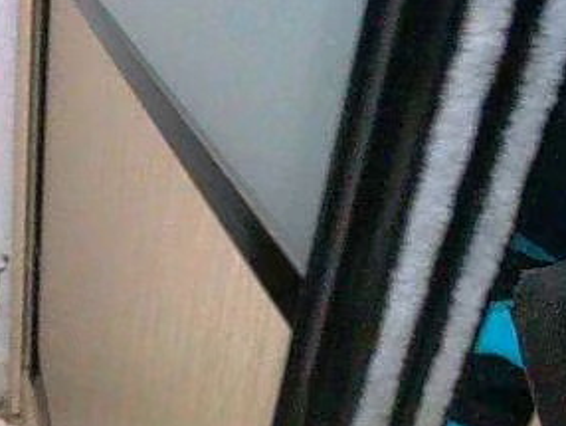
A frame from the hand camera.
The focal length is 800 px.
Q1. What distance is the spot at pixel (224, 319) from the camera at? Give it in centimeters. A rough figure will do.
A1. 36 centimeters or so.

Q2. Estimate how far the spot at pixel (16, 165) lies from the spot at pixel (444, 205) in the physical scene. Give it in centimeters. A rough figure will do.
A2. Just about 88 centimeters.

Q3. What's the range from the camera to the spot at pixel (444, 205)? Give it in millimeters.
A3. I'd say 229 millimeters.

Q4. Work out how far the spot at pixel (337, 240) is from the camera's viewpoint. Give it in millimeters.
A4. It's about 245 millimeters away.

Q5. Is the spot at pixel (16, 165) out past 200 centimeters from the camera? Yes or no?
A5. no

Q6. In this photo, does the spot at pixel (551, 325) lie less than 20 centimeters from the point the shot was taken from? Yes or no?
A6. yes

